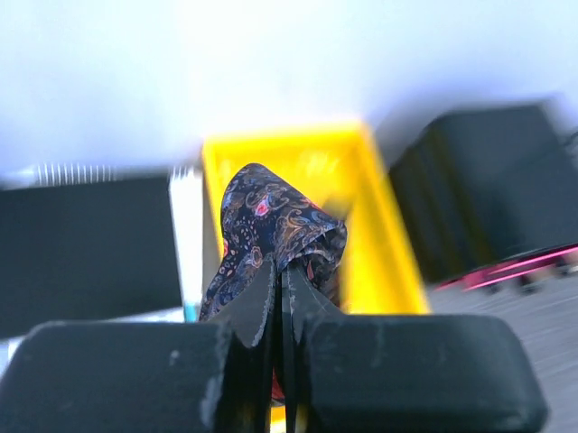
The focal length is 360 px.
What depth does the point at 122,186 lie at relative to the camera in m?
0.509

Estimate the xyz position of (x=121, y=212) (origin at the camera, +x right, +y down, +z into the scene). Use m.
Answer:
(-0.235, -0.008, 0.493)

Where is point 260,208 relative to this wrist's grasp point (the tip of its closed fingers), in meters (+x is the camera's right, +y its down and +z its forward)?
(-0.010, -0.023, 0.014)

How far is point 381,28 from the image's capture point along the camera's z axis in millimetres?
368

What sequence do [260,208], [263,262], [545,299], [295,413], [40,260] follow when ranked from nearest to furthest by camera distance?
[295,413] < [263,262] < [260,208] < [40,260] < [545,299]

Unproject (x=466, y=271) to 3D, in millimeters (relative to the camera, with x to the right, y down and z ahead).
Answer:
(213, 65, 425)

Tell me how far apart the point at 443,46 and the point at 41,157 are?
0.506 meters

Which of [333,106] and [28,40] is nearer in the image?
[28,40]

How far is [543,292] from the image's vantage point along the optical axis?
0.599 metres

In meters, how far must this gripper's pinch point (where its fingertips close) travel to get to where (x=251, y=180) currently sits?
0.054

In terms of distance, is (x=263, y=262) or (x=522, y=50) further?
(x=522, y=50)

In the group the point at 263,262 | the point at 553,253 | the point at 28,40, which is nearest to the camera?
the point at 263,262

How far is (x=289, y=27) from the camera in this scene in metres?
0.340

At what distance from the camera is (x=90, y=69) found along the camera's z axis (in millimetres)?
332

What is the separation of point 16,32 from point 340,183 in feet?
1.401

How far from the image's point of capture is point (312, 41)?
1.191 ft

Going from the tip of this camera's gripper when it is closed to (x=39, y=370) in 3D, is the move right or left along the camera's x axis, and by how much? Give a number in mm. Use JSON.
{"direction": "left", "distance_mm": 19}

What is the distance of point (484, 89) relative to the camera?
520 mm

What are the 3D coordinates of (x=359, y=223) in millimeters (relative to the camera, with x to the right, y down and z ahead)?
(108, 7, 547)

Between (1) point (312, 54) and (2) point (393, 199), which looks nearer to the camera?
(1) point (312, 54)

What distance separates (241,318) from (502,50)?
517 mm

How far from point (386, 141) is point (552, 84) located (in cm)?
26.8

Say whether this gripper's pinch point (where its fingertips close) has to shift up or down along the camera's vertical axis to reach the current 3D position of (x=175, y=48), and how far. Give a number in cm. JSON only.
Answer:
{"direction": "up", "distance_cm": 17.9}

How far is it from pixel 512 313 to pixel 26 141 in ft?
2.387

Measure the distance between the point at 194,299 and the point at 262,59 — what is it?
0.306 metres

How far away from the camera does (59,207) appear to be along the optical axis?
0.480 meters

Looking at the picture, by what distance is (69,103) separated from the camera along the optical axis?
0.364 meters
